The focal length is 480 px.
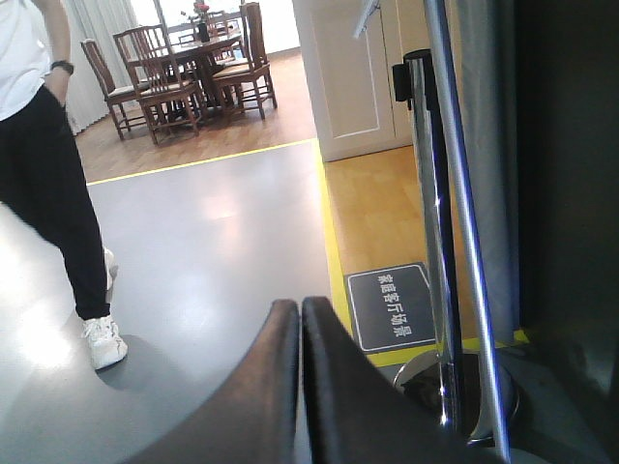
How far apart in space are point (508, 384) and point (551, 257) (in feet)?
1.105

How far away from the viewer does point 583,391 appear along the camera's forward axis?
3.352ft

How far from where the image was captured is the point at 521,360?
1225 mm

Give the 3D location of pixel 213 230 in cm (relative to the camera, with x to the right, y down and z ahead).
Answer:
(-40.5, 9.2, 231.3)

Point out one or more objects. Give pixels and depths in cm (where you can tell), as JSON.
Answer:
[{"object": "person", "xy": [39, 146], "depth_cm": 133.4}, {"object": "chrome pole", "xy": [465, 212]}]

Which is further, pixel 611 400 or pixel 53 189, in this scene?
pixel 53 189

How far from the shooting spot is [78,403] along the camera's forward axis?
1.442 m

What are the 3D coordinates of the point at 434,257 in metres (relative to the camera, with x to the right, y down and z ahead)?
(0.297, 0.099, 1.032)

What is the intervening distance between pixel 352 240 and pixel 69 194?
3.497 feet

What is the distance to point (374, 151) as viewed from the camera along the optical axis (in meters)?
2.911

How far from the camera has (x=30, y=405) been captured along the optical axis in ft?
4.905

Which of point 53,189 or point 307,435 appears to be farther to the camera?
point 53,189

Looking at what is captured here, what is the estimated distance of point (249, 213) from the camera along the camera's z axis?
93.96 inches

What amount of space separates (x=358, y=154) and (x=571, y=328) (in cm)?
197.7

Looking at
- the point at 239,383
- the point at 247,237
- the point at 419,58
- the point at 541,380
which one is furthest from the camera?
the point at 247,237

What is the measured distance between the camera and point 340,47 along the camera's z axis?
2659 millimetres

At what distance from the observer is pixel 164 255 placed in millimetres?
2191

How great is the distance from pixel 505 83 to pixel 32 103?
120.9 cm
